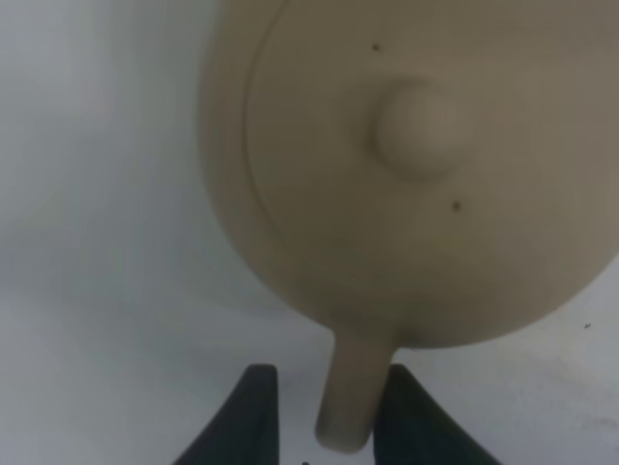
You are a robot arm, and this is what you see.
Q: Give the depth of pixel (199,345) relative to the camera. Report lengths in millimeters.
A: Close to 197 millimeters.
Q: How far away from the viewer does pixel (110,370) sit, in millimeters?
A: The camera is 209 millimeters from pixel (110,370).
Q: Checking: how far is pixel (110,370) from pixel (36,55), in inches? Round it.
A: Roughly 4 inches in a straight line.
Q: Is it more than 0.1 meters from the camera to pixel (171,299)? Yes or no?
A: yes
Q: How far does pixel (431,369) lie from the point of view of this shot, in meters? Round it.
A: Roughly 0.18 meters from the viewpoint.
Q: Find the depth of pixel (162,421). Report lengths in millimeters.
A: It's 209 millimeters away.
